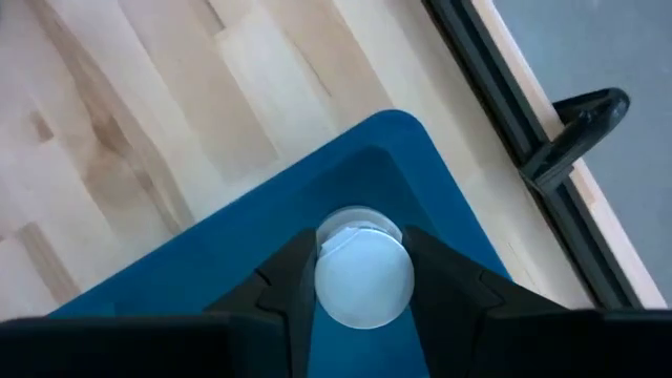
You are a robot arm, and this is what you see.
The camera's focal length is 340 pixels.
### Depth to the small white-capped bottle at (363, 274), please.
Roughly 9.1 cm.

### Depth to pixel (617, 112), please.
Roughly 19.6 cm.

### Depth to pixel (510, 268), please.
Roughly 24.3 cm.

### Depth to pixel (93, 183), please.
Roughly 24.2 cm.

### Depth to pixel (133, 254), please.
Roughly 24.4 cm.

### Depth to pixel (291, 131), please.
Roughly 24.0 cm.

